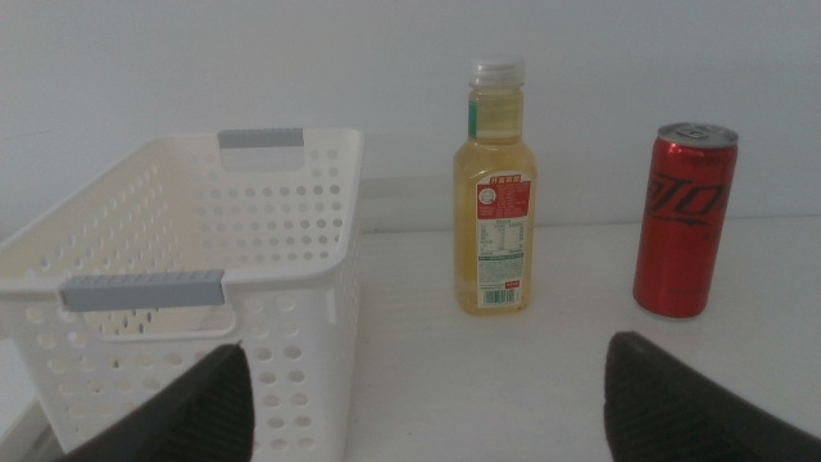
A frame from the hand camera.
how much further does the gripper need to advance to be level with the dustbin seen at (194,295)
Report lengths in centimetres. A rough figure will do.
13
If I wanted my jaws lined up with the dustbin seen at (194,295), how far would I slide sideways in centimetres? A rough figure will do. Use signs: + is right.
-10
